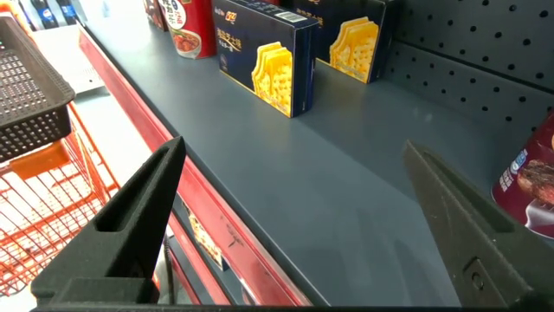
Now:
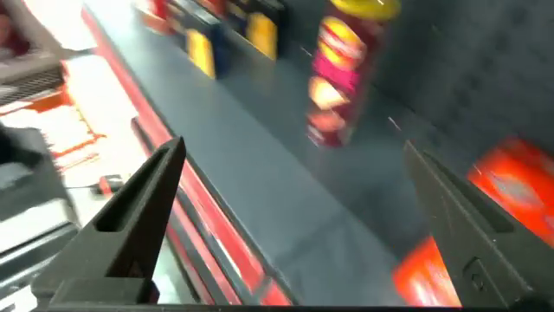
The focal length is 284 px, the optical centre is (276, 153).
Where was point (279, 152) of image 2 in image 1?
hidden
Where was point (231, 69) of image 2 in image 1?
[313, 100]
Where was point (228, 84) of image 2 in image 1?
[313, 122]
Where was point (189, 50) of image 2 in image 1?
[249, 77]
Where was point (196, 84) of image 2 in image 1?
[269, 125]
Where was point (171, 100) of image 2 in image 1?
[239, 155]
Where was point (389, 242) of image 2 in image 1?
out of view
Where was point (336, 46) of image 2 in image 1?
out of view
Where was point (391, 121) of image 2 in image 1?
out of view
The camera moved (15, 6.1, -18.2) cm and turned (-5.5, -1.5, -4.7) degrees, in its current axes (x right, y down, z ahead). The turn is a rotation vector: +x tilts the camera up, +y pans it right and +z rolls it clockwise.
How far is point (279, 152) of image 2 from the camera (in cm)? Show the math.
Same point in image 1: hidden, so can't triangulate
Depth by eye ≈ 42.5 cm
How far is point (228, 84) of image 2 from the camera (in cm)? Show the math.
Same point in image 1: (313, 122)
Lens distortion: small
Without the rotation = (313, 122) rotated by (5.5, 1.5, 4.7) degrees = (325, 97)
Parallax in x = 325 − 228 = 97 px
Pixels from centre = 325 − 276 = 49 px
Depth = (focal length × move right − pixels from centre × move ahead) ÷ parallax = (284 × 15 − 49 × (-18.2)) ÷ 97 = (4260 − (-891.8)) ÷ 97 = 5151.8 ÷ 97 = 53.1 cm
